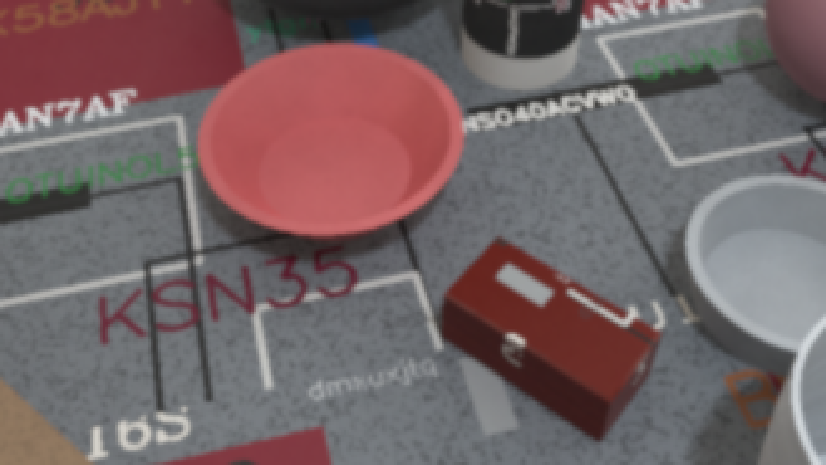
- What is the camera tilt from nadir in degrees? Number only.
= 39
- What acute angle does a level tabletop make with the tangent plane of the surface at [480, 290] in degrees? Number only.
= 0
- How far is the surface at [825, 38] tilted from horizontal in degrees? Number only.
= 79
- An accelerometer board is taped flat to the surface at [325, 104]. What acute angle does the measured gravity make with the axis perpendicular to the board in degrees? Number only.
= 54
